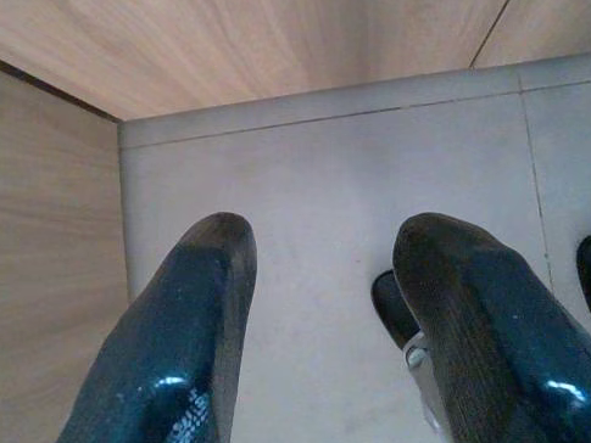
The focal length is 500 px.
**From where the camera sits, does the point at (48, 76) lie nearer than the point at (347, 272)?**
yep

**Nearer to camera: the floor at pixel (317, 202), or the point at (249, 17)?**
the point at (249, 17)

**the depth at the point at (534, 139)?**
~659 millimetres

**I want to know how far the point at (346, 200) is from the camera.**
~688 millimetres

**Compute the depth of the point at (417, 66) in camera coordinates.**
~610 millimetres

